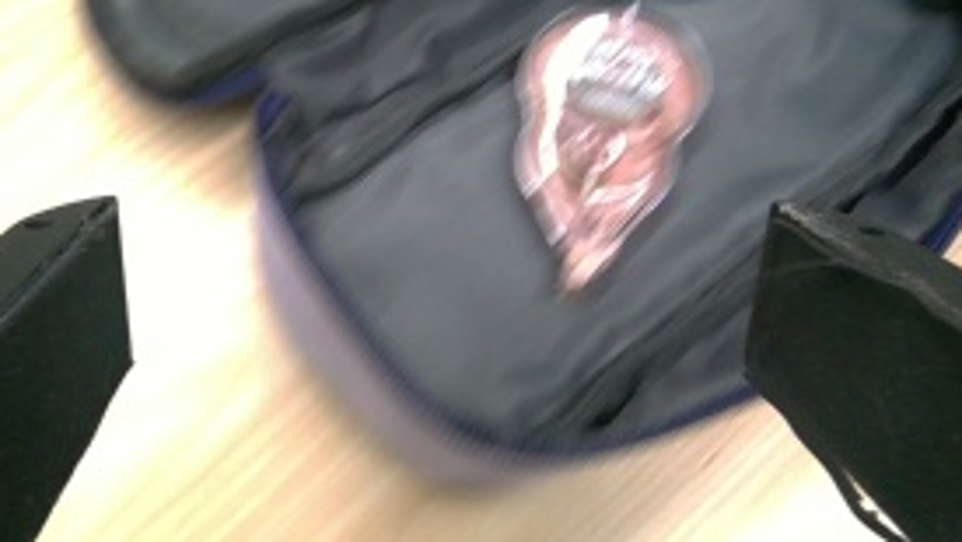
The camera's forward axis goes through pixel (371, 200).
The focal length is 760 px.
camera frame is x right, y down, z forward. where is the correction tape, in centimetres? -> (7.4, -4.0, 23.2)
